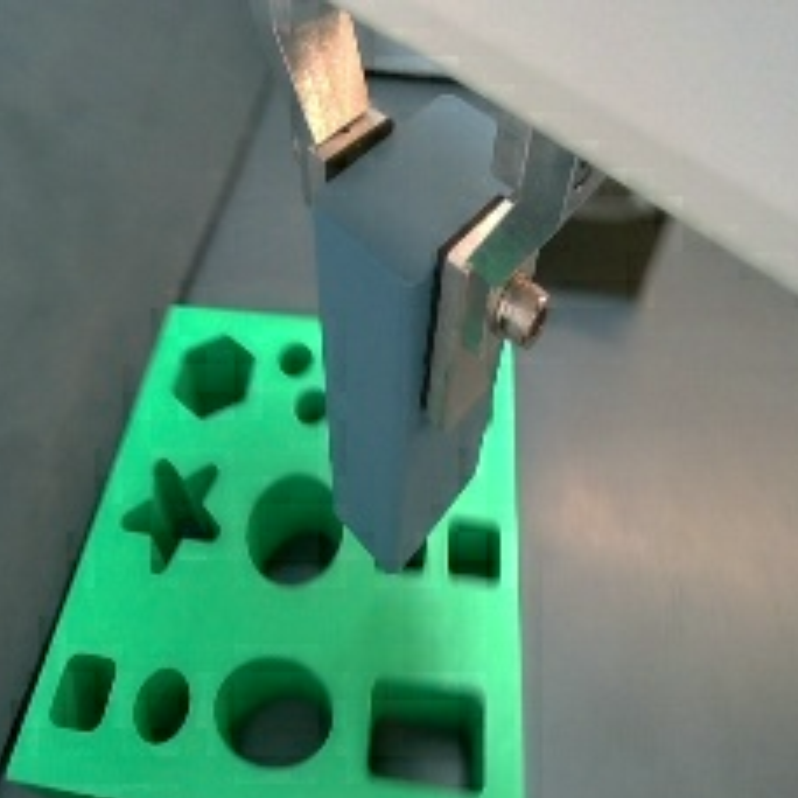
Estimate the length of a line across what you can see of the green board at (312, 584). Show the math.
Physical span ≈ 22.8 cm
Edges: (90, 546), (518, 620)
Apparent span = √((518 - 90)² + (620 - 546)²) = 434 px
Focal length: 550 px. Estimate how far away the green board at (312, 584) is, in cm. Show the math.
Distance from the camera = focal length · physical span / apparent span = 550 · 22.8 / 434 = 28.9 cm
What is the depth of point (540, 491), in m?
0.361
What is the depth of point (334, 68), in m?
0.123
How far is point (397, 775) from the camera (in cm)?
28.5
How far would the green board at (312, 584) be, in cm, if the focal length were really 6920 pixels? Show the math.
Distance from the camera = focal length · physical span / apparent span = 6920 · 22.8 / 434 = 363.5 cm
